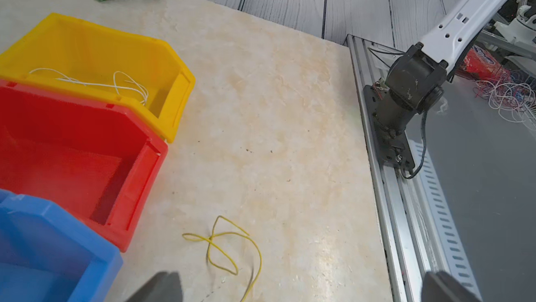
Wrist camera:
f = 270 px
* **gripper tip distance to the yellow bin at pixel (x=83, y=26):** 40 cm
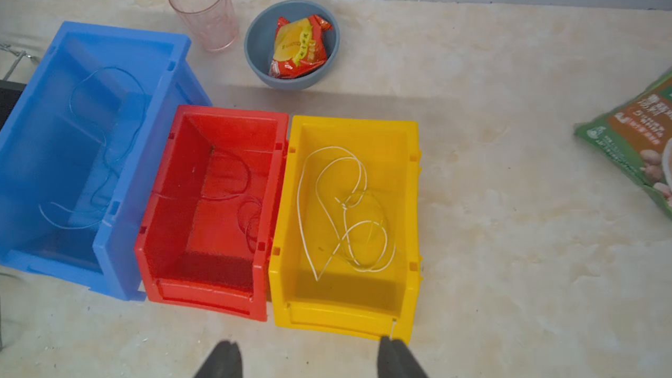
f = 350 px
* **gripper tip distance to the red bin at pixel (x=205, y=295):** 26 cm
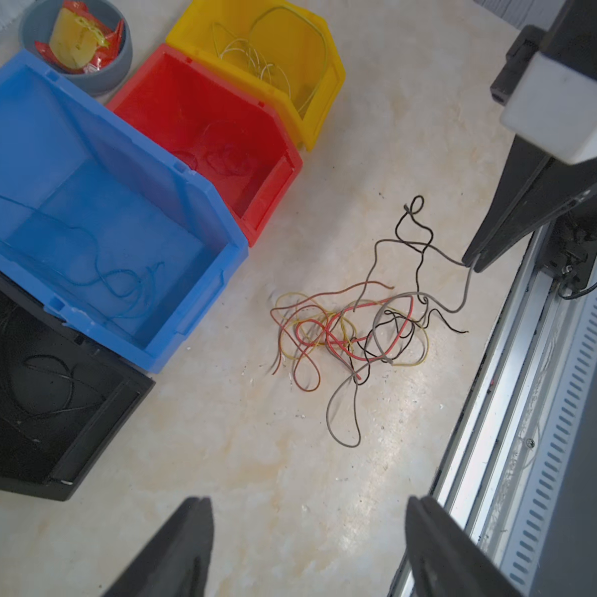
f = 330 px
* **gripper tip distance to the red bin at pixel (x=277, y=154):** 37 cm
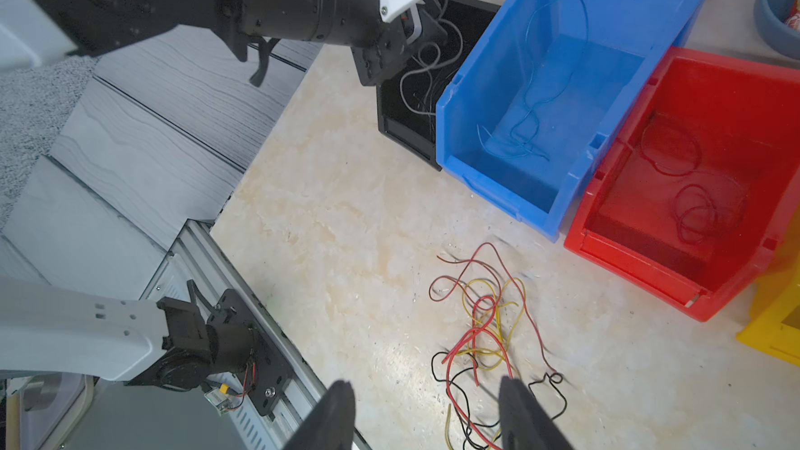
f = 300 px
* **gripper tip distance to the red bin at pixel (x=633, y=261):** 25 cm
